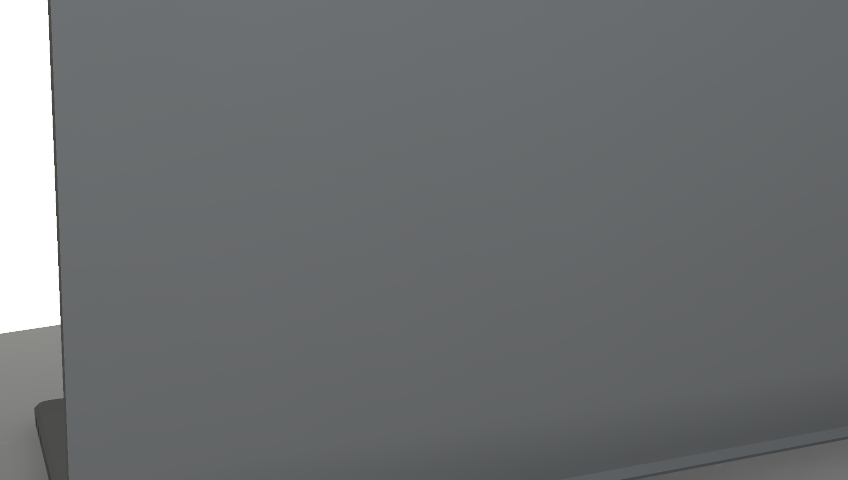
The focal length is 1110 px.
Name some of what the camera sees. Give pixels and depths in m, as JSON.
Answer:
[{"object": "laptop", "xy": [446, 237], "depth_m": 0.342}]

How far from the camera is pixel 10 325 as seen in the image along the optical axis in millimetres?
2464

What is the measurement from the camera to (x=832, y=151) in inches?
15.04

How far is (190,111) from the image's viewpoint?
28.5cm

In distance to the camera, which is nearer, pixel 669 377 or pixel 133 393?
pixel 133 393

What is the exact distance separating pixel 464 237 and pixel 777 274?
0.136 meters

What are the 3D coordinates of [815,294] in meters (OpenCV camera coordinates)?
(0.150, 0.021, 0.426)

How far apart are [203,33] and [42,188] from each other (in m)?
2.379

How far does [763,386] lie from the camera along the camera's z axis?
45.0 cm

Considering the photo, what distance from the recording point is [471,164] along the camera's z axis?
0.329 meters

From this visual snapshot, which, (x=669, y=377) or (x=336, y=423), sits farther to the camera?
(x=669, y=377)

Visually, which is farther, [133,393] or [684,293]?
[684,293]

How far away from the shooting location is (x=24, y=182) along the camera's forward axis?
2477 mm

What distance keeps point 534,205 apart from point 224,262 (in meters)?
0.098

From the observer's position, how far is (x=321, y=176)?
1.023ft

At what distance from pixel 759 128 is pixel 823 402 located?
164 millimetres

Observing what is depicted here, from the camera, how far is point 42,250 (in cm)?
251.7

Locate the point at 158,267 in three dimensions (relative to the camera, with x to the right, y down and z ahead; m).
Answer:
(-0.074, 0.008, 0.310)
